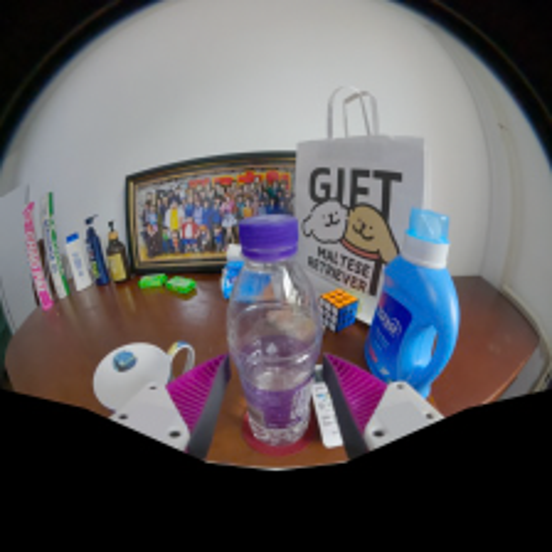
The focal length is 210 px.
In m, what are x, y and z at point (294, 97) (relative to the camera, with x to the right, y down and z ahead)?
(0.054, -0.560, 0.500)

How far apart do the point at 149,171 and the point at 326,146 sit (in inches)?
20.89

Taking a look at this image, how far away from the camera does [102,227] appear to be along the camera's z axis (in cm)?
63.2

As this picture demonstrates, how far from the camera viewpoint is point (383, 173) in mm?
280

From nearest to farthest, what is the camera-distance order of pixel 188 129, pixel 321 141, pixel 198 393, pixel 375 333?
pixel 198 393 < pixel 375 333 < pixel 321 141 < pixel 188 129

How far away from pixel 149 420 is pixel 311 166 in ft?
1.541

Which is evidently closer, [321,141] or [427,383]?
[427,383]

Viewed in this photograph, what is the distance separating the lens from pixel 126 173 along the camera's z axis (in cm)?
56.5

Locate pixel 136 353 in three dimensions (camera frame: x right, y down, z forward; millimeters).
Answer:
(-159, 89, 192)

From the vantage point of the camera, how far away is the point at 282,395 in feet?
0.433

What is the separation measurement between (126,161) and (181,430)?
843mm

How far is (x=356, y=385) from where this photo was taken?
10.1cm

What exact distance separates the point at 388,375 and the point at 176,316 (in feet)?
1.358

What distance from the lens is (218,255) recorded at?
0.618 meters

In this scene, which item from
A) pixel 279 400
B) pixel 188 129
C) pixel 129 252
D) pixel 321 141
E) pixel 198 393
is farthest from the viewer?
pixel 129 252

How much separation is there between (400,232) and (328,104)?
276mm

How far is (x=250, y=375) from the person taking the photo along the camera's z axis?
0.126 m

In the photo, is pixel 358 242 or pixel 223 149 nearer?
pixel 358 242

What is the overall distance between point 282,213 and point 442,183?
66.8cm

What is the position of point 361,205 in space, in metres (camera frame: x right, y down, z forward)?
(0.144, -0.119, 0.339)

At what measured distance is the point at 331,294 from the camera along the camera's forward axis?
0.393 meters

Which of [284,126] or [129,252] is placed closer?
[284,126]

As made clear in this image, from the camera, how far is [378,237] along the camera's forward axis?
0.326 m
